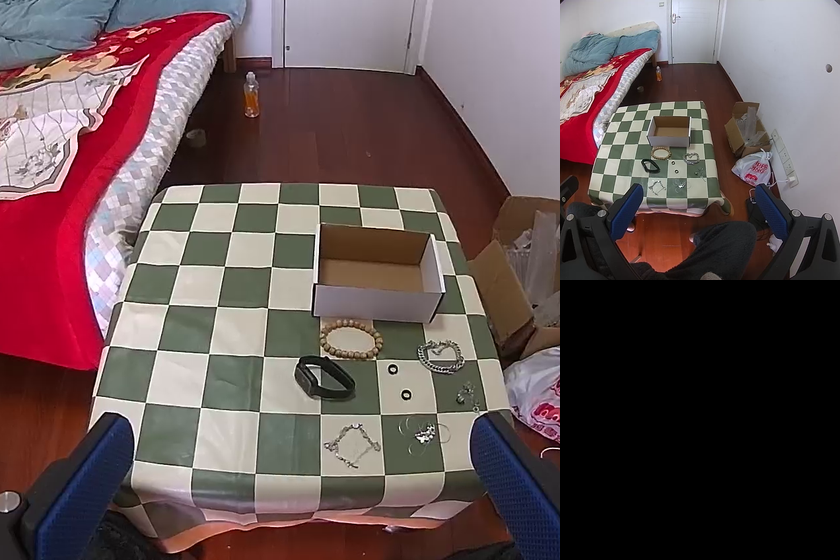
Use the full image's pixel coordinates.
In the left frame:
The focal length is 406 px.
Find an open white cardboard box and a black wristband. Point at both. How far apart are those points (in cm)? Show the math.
Open white cardboard box: at (378, 271), depth ≈ 64.9 cm
Black wristband: at (323, 376), depth ≈ 53.1 cm
Difference across the image ≈ 17.4 cm
Depth difference = 64.9 - 53.1 = 11.8 cm
Total distance = sqrt(difference across the image^2 + depth difference^2) = sqrt(17.4^2 + 11.8^2) = 21.0 cm
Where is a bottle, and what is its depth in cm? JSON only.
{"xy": [252, 94], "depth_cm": 178.9}
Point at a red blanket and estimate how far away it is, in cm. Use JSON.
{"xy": [18, 272], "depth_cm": 62.7}
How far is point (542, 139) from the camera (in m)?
1.156
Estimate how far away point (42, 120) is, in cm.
88.8
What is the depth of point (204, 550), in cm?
73.9
